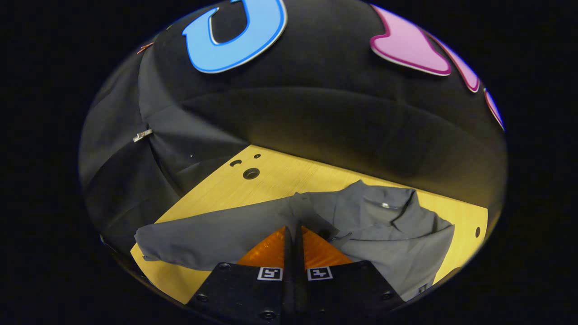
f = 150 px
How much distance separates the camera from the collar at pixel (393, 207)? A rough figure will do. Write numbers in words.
Twenty-six centimetres
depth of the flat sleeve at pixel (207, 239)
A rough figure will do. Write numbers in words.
Twenty-five centimetres
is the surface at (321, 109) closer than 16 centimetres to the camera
No
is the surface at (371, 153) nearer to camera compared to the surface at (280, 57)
No
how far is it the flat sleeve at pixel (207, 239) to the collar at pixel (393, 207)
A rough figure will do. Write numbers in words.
Forty-four centimetres
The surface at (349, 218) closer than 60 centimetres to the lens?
Yes
